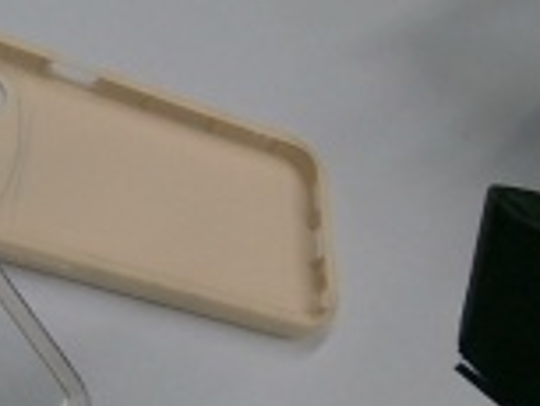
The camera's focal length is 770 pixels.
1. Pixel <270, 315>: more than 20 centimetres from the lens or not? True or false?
True.
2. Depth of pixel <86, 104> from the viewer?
The depth is 27 centimetres.
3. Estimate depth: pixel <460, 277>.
Depth: 32 centimetres.
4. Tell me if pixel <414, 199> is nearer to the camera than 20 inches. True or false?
True.
